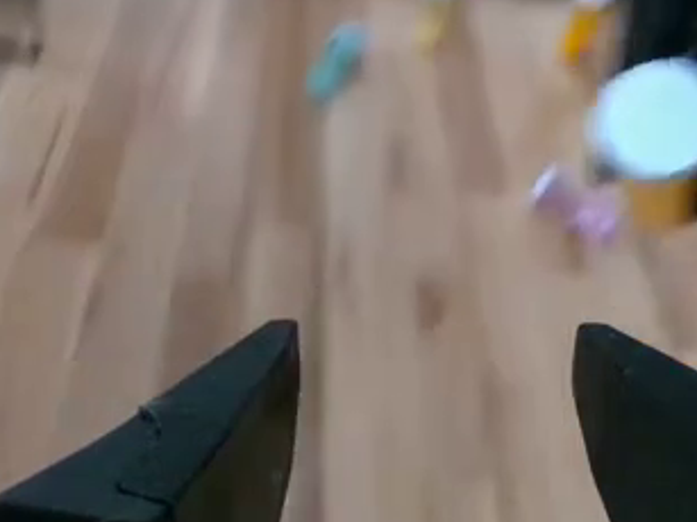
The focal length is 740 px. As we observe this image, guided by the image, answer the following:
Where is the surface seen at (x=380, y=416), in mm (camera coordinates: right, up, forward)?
(18, -83, 398)

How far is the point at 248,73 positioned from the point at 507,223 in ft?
0.73

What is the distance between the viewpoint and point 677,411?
0.252 feet

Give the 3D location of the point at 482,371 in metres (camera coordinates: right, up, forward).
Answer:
(0.078, -0.063, 0.425)

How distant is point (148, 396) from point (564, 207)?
0.992 feet

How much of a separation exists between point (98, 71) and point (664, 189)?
44.9 centimetres

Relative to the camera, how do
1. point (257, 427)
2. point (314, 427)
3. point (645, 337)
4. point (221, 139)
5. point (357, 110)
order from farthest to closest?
point (357, 110) > point (221, 139) > point (645, 337) > point (314, 427) > point (257, 427)

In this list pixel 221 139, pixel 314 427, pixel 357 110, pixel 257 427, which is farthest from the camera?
pixel 357 110

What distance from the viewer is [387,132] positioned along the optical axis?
533 mm

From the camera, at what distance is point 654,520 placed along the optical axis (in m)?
0.08

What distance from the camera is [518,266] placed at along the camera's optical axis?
1.563 ft

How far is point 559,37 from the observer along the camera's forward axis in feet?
2.13

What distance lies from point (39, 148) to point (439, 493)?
0.32 meters

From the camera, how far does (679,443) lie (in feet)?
0.25

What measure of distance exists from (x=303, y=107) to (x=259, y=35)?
0.09 metres

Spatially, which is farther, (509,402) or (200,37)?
(200,37)

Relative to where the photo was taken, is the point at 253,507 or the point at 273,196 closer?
the point at 253,507

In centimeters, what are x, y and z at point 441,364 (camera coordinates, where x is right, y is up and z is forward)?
(5.4, -5.9, 42.3)

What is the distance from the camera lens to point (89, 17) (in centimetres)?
56.0

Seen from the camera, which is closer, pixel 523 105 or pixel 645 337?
pixel 645 337

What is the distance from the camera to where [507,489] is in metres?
0.39

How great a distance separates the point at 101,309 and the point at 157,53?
228mm

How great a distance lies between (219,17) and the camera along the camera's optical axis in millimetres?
586
